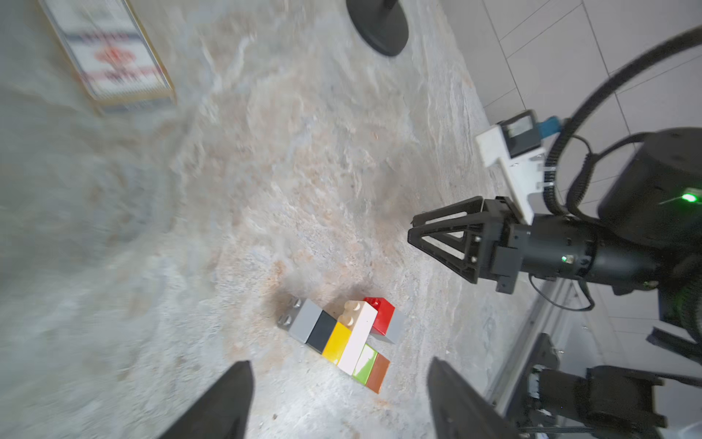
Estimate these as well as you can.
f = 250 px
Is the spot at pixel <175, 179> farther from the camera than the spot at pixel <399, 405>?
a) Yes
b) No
b
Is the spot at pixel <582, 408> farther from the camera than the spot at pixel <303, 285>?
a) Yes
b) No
a
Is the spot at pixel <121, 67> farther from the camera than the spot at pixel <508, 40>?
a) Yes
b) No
b
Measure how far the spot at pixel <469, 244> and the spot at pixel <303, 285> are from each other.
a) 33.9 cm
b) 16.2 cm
b
